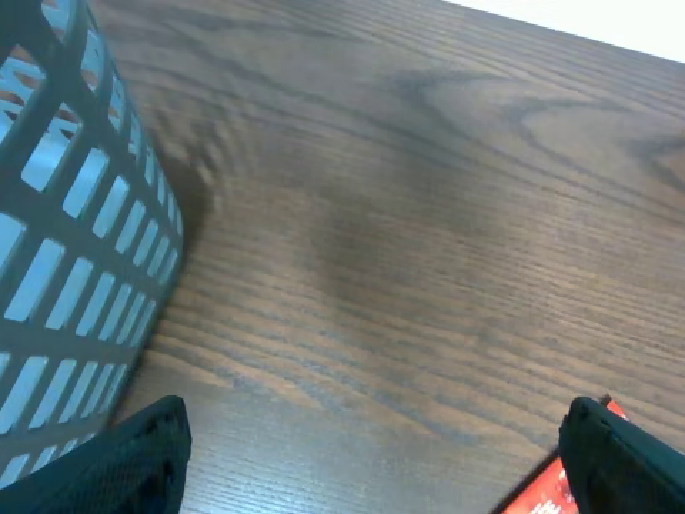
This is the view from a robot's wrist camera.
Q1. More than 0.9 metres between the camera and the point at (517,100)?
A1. nope

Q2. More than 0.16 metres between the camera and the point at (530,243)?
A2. yep

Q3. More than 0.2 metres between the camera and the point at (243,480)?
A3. yep

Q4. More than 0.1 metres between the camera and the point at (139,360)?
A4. yep

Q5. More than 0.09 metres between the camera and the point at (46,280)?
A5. yep

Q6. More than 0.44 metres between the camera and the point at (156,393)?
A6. nope

